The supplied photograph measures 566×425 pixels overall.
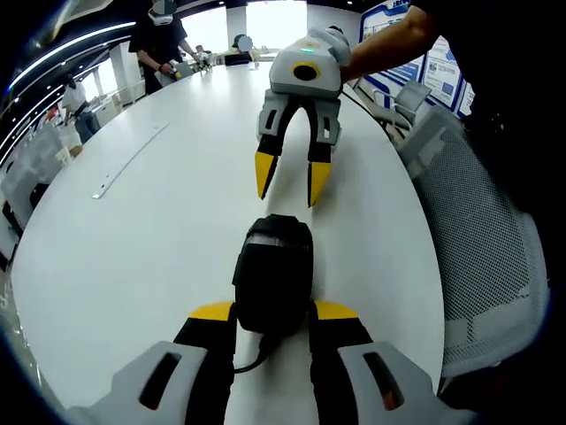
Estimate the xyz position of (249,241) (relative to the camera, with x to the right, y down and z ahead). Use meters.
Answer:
(-0.016, 0.014, 0.101)

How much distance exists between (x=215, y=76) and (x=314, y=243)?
1.230 meters

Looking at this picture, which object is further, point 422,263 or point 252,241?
point 422,263

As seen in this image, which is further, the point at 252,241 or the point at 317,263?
the point at 317,263

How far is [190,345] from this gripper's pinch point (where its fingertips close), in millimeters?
70

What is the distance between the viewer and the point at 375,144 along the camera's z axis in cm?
35.4

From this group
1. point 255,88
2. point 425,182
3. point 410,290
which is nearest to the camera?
point 410,290

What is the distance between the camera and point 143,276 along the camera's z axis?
0.560 ft

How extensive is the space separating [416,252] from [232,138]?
0.377 metres

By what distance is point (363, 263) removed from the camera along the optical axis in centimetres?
19.5

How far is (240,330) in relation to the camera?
146 millimetres

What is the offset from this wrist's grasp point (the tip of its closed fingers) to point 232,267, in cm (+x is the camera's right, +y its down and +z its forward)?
(-5.3, -0.4, 7.2)

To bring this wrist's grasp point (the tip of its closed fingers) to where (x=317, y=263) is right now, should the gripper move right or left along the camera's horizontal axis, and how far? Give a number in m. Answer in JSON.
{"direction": "right", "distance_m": 0.039}

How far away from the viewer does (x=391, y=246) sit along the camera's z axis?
0.683 feet

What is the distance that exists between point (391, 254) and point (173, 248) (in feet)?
0.881

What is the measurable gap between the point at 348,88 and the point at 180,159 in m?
0.782

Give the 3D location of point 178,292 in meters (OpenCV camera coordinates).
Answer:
(-0.107, 0.082, 0.166)

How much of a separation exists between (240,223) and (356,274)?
5.85 inches

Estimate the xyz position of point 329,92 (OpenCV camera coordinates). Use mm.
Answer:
(54, -131, 162)

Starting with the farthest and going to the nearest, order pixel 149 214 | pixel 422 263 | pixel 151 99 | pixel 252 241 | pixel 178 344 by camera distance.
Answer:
pixel 151 99 → pixel 149 214 → pixel 422 263 → pixel 252 241 → pixel 178 344

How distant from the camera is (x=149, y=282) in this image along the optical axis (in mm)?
167

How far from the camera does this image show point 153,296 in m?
0.159

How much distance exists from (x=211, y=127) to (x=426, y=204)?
505 mm

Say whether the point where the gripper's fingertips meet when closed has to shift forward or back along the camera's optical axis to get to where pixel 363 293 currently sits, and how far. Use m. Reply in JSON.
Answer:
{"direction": "forward", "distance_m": 0.059}

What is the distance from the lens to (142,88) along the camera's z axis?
3063 mm

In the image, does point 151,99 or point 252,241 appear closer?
point 252,241

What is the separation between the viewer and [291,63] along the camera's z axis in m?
0.133
